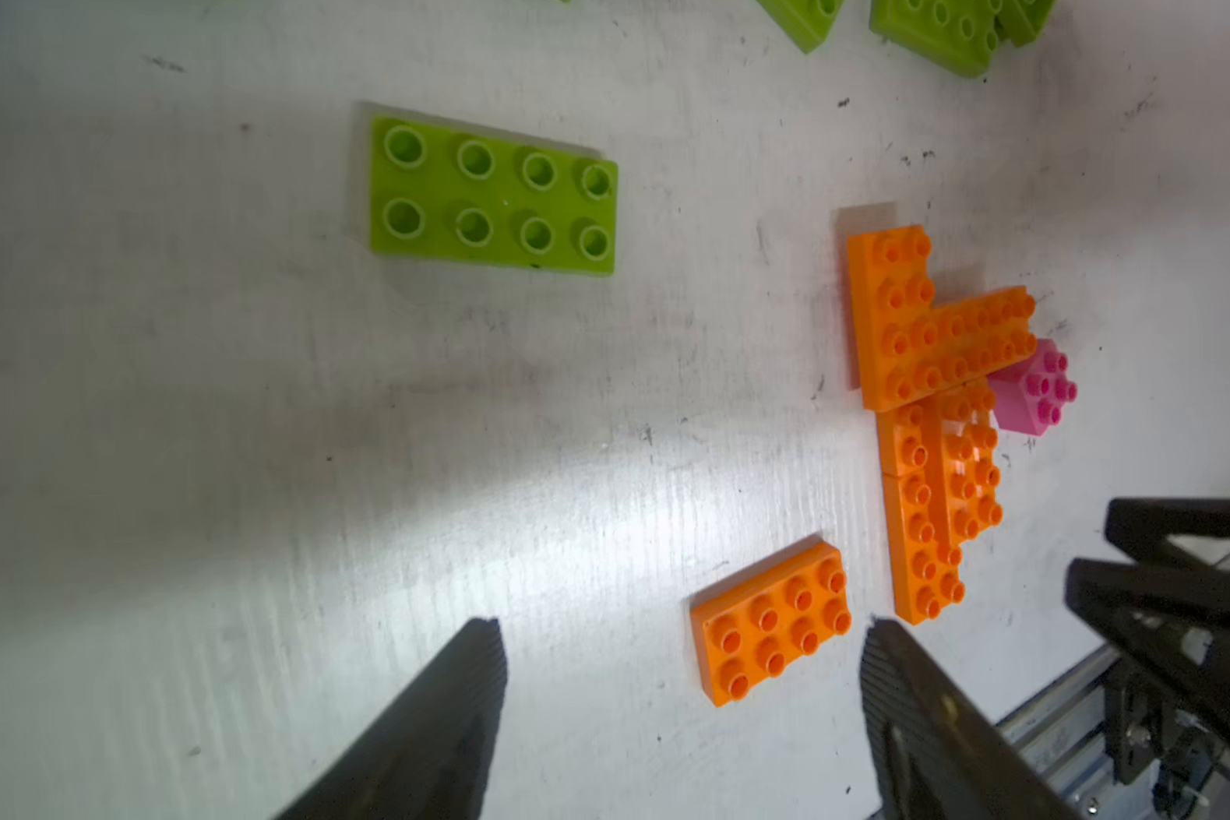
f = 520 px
Looking at this picture, how long is the lime brick seen at (471, 198)?
Options: 92 millimeters | 138 millimeters | 61 millimeters | 41 millimeters

61 millimeters

For the log: distance between the orange brick seen at (767, 623) and the pink square brick seen at (1032, 386)?
Options: 77 millimeters | 19 millimeters | 38 millimeters | 155 millimeters

155 millimeters

Give me the range from the camera to the lime brick seen at (471, 198).
Options: 135 millimeters | 219 millimeters | 84 millimeters

135 millimeters

open gripper how much for the orange brick seen at (767, 623)?
Options: 34 millimeters | 17 millimeters

34 millimeters

Measure the orange brick seen at (767, 623) for me, longest side.
Options: 60 millimeters | 89 millimeters

60 millimeters

